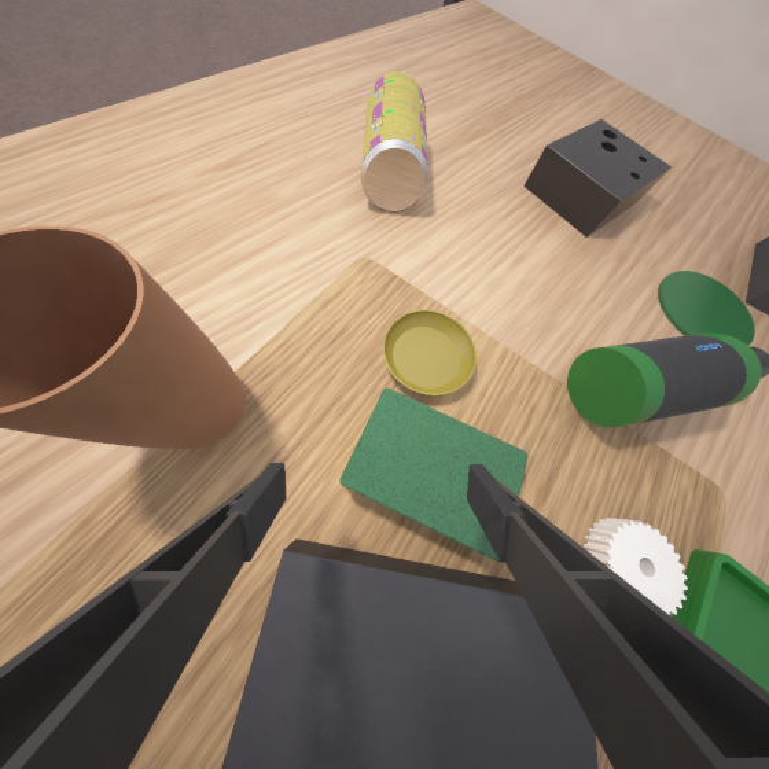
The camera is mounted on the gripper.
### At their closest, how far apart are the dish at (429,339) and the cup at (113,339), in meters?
0.106

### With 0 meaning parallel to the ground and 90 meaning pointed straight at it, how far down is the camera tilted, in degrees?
68

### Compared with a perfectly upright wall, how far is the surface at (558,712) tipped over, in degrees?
90

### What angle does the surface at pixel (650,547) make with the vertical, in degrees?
90

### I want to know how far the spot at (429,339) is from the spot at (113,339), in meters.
0.213

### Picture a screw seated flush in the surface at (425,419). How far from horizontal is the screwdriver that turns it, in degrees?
90

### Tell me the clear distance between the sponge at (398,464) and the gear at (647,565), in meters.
0.070

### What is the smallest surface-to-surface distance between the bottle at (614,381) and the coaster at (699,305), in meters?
0.036

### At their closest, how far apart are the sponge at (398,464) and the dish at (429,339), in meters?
0.013

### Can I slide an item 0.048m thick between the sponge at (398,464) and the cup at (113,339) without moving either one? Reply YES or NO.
YES.

